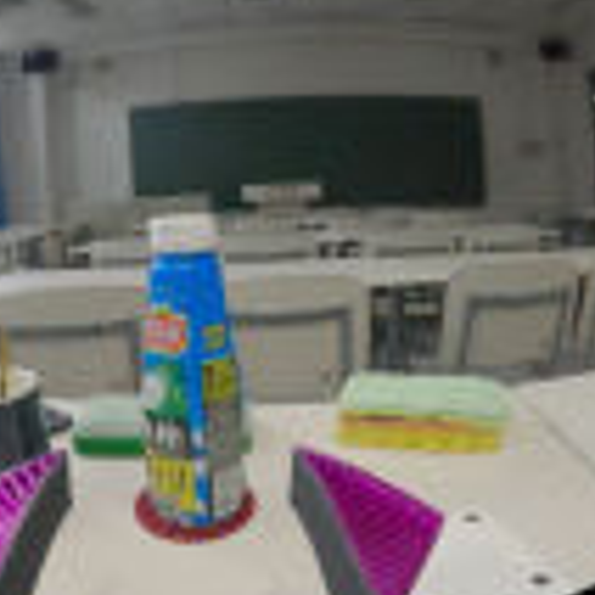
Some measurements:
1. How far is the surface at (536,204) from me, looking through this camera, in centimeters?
632.4 cm or so.
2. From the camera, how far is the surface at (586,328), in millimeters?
Maybe 1289 mm.
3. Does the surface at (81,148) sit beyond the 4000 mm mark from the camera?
yes
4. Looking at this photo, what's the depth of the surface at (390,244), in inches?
Its depth is about 86.9 in.
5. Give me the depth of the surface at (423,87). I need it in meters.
5.955 m or so.
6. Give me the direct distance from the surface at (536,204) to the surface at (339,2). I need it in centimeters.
They're about 380.9 cm apart.
